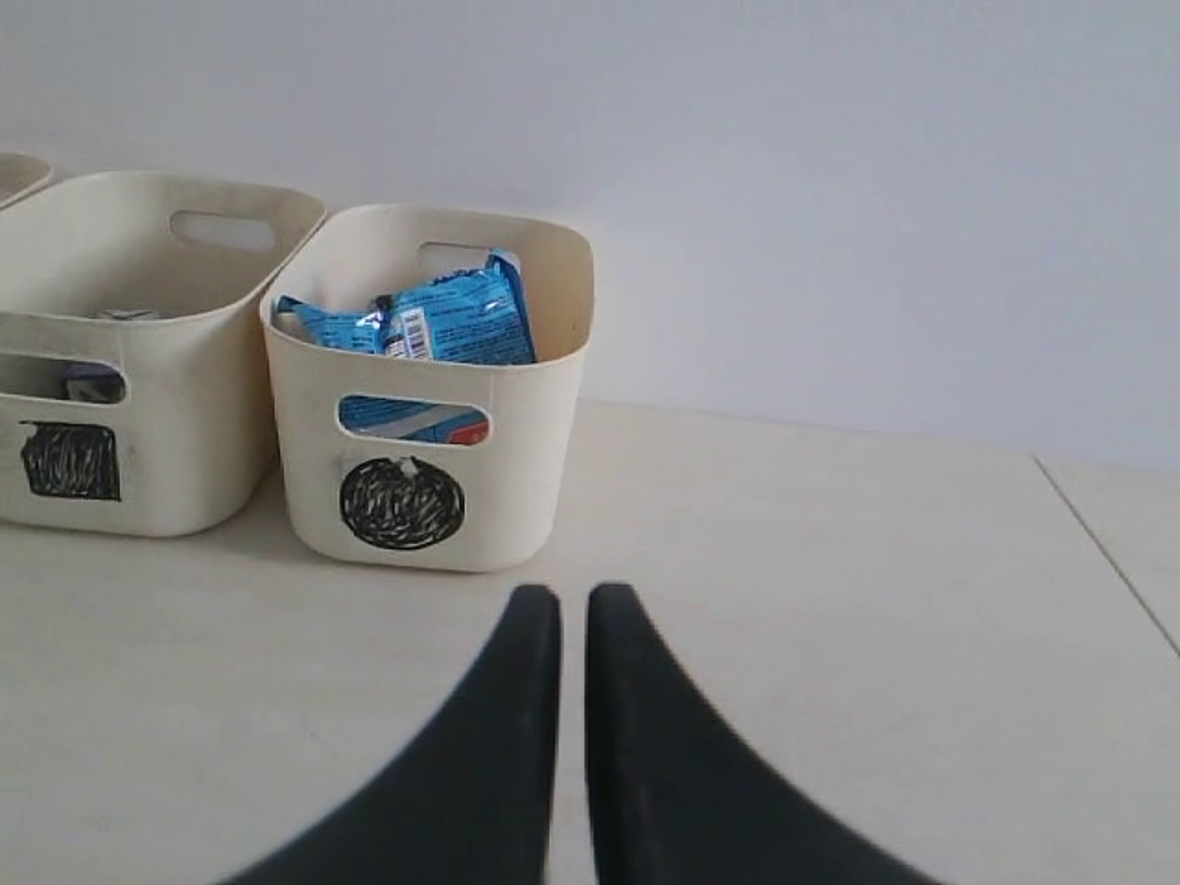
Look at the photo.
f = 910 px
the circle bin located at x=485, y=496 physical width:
0.157 m
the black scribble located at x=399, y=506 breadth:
0.067 m
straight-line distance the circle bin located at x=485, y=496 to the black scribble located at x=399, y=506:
0.047 m
